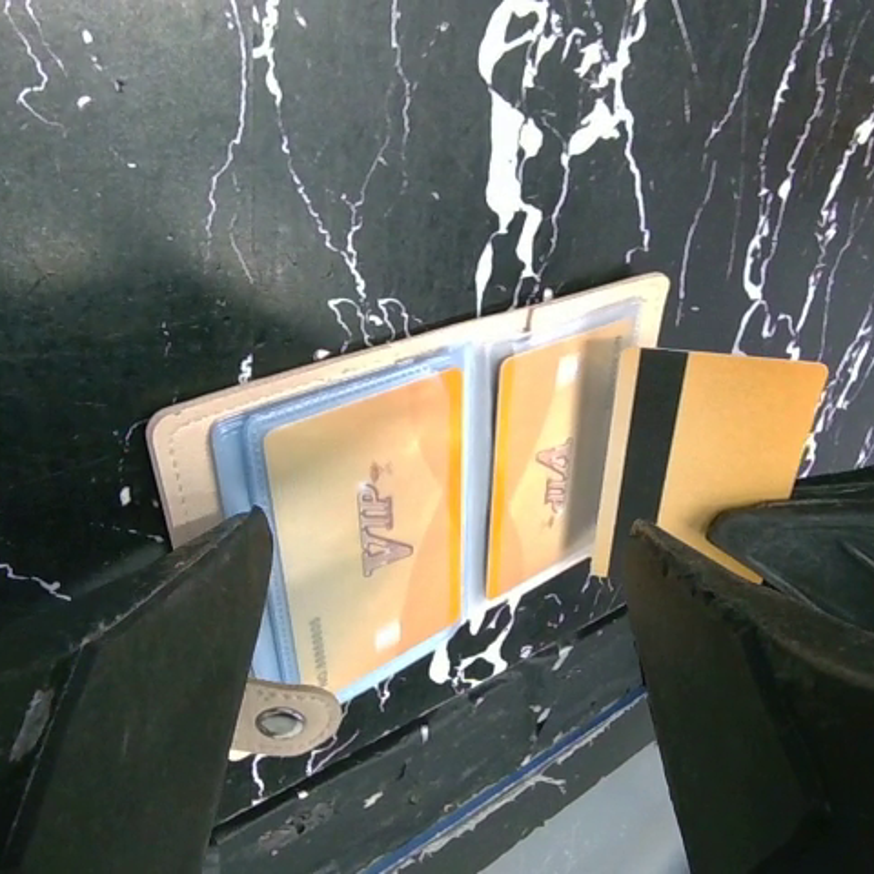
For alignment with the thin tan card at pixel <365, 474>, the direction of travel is left.
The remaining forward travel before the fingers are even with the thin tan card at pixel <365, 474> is 0.8 inches.
